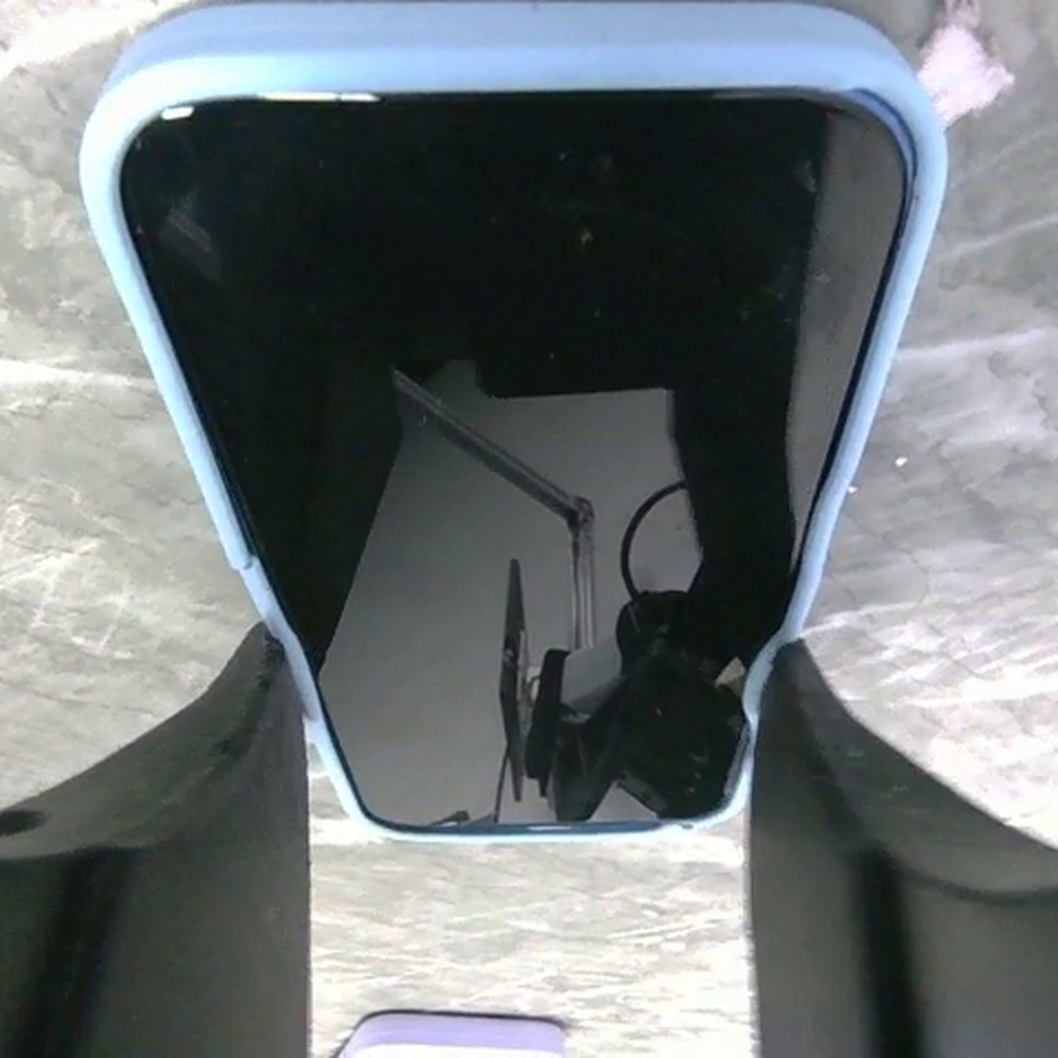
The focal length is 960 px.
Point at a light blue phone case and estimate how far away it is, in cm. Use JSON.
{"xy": [250, 49], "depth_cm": 7.8}
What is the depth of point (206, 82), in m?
0.078
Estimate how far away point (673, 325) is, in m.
0.097
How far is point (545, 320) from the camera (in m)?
0.096
